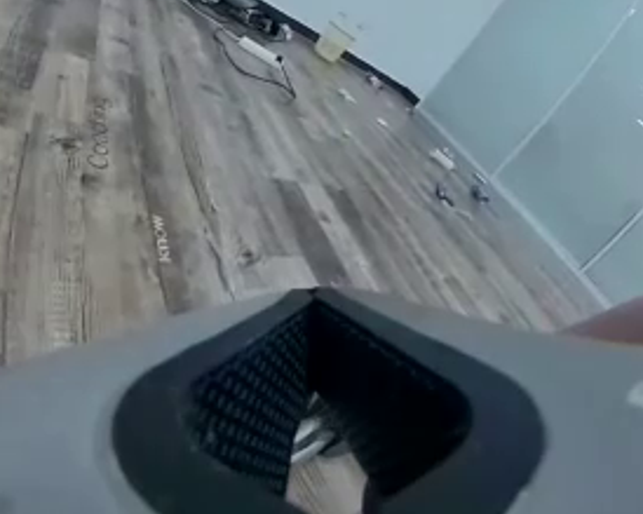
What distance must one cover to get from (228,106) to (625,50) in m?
3.131

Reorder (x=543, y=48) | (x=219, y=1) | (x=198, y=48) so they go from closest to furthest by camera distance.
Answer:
(x=198, y=48) < (x=219, y=1) < (x=543, y=48)

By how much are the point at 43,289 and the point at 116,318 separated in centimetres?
9.0

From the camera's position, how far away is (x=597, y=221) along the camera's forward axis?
7.806 ft

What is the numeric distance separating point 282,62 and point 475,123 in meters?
2.222

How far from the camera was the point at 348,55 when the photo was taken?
265.4cm

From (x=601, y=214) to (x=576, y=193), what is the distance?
254 millimetres

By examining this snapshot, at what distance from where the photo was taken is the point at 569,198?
2.501m

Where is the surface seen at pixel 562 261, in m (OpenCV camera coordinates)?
(1.796, 0.146, 2.533)

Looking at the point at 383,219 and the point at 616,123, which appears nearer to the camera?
the point at 383,219

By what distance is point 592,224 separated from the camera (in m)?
2.405

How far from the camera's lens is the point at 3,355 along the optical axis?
303 millimetres

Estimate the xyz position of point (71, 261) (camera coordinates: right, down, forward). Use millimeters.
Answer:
(-307, 26, 404)

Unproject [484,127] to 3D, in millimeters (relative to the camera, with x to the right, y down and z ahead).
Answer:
(1492, -1070, 2925)

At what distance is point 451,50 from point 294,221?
3.346m

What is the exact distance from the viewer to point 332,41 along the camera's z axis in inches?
84.36

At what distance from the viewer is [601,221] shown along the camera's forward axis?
2.360 m

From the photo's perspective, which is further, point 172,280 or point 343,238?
point 343,238

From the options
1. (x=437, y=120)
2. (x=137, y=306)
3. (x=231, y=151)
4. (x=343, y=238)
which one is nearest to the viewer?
(x=137, y=306)

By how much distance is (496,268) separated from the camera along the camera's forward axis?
54.45 inches

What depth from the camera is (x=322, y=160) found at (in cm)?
103.9

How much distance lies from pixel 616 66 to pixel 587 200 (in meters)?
1.100

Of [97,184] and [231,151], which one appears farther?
[231,151]
